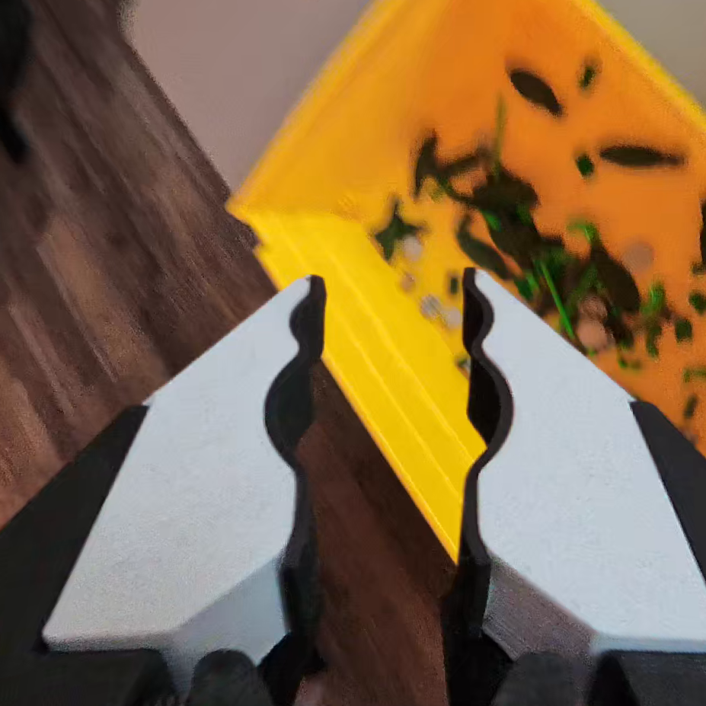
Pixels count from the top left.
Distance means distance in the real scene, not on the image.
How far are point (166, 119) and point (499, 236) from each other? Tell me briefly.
Straight line: 1502mm.
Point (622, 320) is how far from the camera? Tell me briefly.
Somewhere near 339mm.
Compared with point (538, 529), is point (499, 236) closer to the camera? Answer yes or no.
No.
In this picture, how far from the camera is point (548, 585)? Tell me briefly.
The camera is 67mm from point (548, 585).
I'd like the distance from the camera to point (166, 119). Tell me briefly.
1648mm or so.
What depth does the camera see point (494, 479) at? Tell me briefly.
Around 80mm.
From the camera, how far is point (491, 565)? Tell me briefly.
Close to 70mm.
